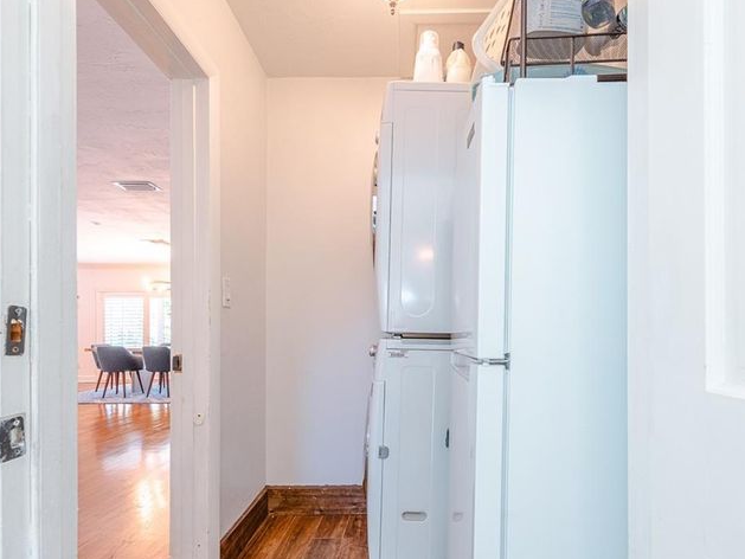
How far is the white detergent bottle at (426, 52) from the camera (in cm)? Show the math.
Endpoints: (428, 29), (428, 82)
Real span ≈ 20.8 cm
Span in pixels = 82 - 29 = 53 px
Focal length ≈ 500 px
Distance from the camera = focal length × real span / span in pixels = 500 × 20.8 / 53 = 196.2 cm
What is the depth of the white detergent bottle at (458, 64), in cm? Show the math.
Endpoints: (458, 40), (458, 83)
Real span ≈ 16.5 cm
Span in pixels = 83 - 40 = 43 px
Distance from the camera = focal length × real span / span in pixels = 500 × 16.5 / 43 = 191.9 cm
